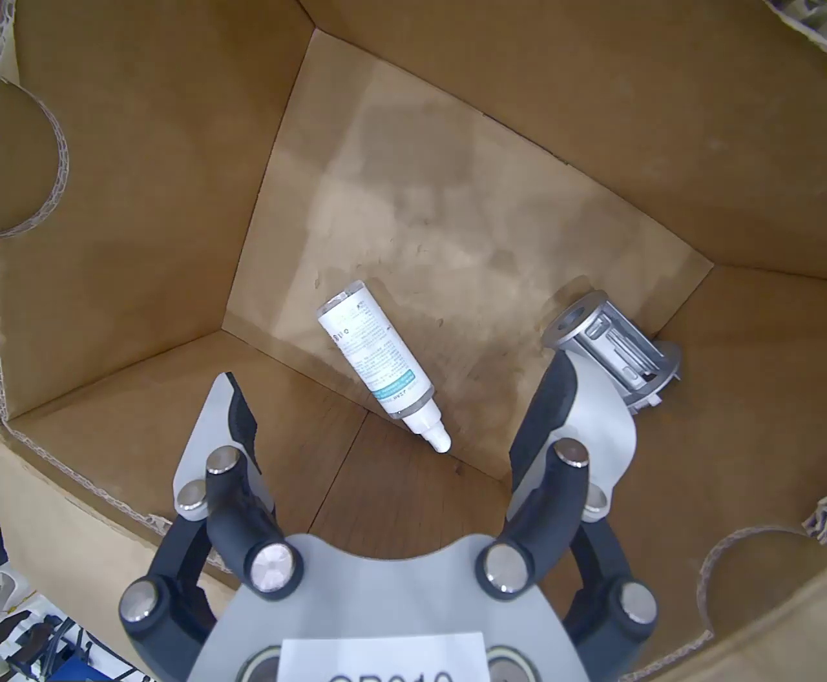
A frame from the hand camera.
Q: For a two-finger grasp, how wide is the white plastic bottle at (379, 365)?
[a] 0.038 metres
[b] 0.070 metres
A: a
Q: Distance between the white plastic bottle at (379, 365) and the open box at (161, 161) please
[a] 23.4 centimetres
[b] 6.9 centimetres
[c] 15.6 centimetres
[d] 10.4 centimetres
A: c
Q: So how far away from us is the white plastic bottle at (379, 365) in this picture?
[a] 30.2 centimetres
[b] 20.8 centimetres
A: b
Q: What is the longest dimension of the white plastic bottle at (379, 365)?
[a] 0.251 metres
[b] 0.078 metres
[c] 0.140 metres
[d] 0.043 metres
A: c
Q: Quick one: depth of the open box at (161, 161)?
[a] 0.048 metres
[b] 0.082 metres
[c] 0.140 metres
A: c
